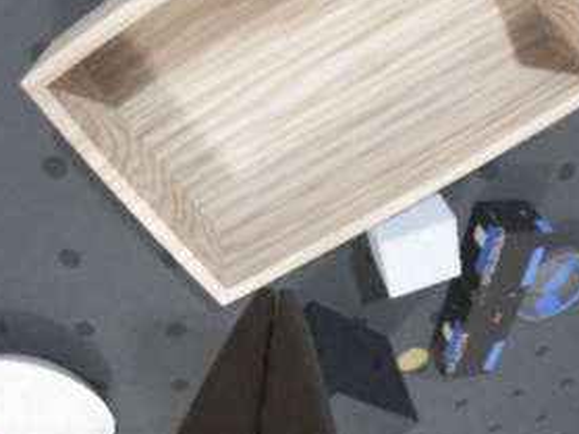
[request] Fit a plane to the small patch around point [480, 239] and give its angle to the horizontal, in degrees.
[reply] 90°
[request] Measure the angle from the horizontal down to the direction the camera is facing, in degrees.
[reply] 53°
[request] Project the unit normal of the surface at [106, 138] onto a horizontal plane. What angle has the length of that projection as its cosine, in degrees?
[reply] 0°
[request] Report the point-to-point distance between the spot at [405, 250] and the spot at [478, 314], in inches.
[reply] 3.6 inches
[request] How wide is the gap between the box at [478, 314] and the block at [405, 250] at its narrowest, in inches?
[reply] 0.8 inches
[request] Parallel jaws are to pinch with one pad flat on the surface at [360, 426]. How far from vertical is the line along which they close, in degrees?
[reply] 0°
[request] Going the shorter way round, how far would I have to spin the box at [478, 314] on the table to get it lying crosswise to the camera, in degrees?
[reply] 86°
